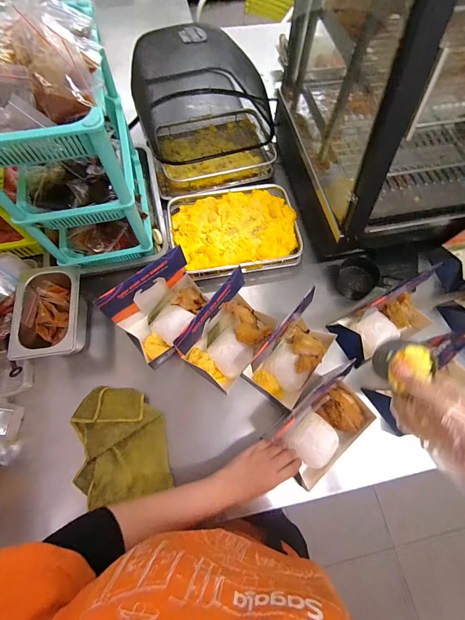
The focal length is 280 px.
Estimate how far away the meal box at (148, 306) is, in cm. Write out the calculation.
Opposite edges: (96, 307), (182, 250)
Physical size ≈ 19.8 cm
Size in pixels = sqrt((182 - 96)^2 + (307 - 250)^2) = 103 px
Distance from the camera = focal length * physical size / size in pixels = 280 * 19.8 / 103 = 53.8 cm
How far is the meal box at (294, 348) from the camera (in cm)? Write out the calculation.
Opposite edges: (315, 286), (243, 379)
Physical size ≈ 21.6 cm
Size in pixels = sqrt((315 - 243)^2 + (379 - 286)^2) = 118 px
Distance from the camera = focal length * physical size / size in pixels = 280 * 21.6 / 118 = 51.3 cm
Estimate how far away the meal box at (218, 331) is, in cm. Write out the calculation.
Opposite edges: (242, 272), (176, 351)
Physical size ≈ 19.6 cm
Size in pixels = sqrt((242 - 176)^2 + (351 - 272)^2) = 103 px
Distance from the camera = focal length * physical size / size in pixels = 280 * 19.6 / 103 = 53.3 cm
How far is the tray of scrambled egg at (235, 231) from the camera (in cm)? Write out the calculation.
Opposite edges: (171, 244), (297, 223)
Physical size ≈ 30.8 cm
Size in pixels = sqrt((297 - 171)^2 + (244 - 223)^2) = 128 px
Distance from the camera = focal length * physical size / size in pixels = 280 * 30.8 / 128 = 67.4 cm
